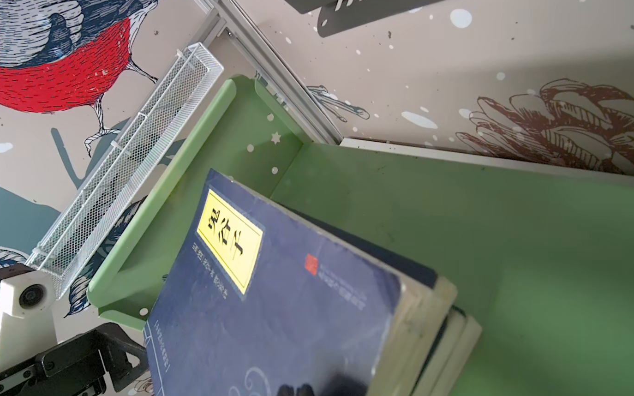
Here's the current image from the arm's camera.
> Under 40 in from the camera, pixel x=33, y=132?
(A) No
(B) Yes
(B)
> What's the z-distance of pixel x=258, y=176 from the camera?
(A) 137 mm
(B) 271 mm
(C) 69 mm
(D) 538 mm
(B)
